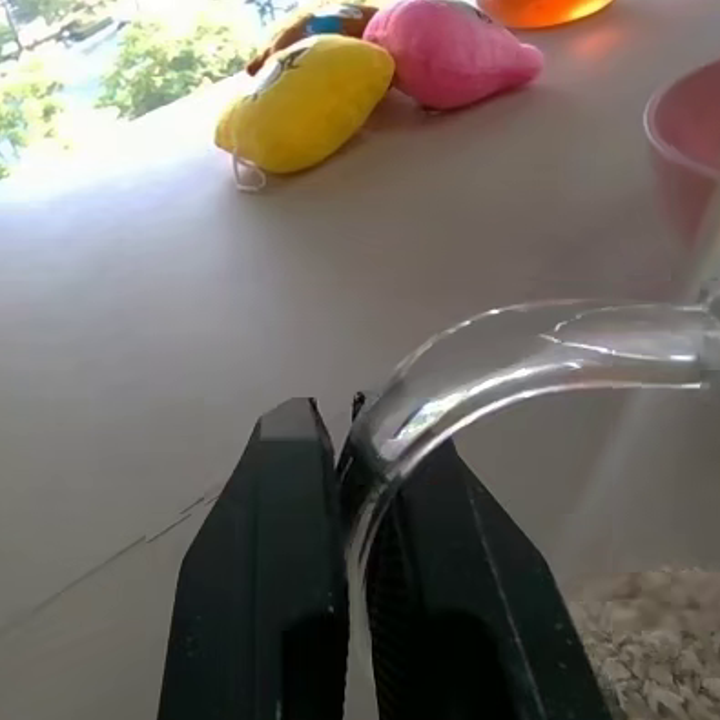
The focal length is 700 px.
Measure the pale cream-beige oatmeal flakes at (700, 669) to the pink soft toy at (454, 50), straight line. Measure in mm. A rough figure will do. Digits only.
325
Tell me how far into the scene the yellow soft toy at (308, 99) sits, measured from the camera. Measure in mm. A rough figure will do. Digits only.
359
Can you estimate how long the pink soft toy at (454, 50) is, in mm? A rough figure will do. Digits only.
82
